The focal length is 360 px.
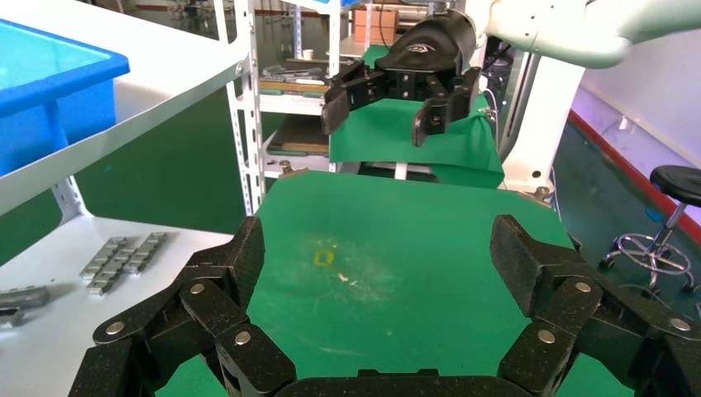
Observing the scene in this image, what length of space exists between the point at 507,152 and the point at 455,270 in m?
1.928

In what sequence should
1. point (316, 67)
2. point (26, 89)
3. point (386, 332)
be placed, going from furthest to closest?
1. point (316, 67)
2. point (386, 332)
3. point (26, 89)

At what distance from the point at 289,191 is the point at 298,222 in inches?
4.80

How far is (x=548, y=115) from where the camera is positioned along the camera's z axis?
216.6 cm

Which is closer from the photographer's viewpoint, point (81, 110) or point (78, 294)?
point (81, 110)

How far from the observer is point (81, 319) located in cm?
63.7

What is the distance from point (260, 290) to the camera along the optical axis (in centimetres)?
55.0

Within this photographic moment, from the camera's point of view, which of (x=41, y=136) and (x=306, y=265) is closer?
(x=41, y=136)

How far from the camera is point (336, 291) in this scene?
1.826 feet

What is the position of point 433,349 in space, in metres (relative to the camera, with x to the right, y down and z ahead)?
(0.110, 0.196, 0.480)

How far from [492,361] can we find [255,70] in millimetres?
600

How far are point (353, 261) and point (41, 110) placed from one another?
0.454 metres

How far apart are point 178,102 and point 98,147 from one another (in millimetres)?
131

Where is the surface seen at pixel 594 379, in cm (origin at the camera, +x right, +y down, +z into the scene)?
(31.2, 22.6, 45.7)

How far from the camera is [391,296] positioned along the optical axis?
0.555 m

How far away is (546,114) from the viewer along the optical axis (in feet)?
7.100

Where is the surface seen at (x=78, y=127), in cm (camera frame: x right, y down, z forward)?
(-24.2, -6.7, 31.6)

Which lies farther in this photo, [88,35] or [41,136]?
[88,35]

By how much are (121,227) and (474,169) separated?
1287 mm

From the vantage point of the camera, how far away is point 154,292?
0.699 metres

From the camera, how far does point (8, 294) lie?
0.661 metres

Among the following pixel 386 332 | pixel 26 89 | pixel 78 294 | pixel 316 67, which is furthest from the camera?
pixel 316 67

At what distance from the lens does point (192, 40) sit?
2.118 ft
